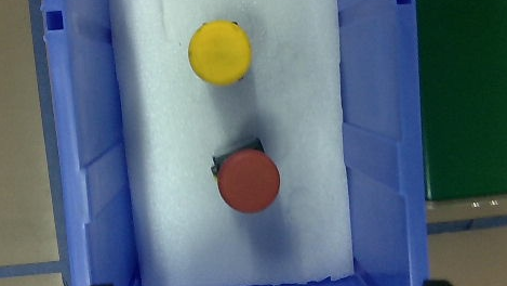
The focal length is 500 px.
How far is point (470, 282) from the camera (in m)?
0.431
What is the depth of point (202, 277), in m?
0.386
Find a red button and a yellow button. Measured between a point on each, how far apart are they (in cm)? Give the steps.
Red button: at (248, 176), depth ≈ 30.8 cm
Yellow button: at (218, 48), depth ≈ 30.2 cm
Gap across the image ≈ 8.0 cm
Depth gap = 30.8 - 30.2 = 0.6 cm
Straight-line distance = √(gap across the image² + depth gap²) = √(8.0² + 0.6²) = 8.0 cm
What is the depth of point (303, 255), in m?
0.390
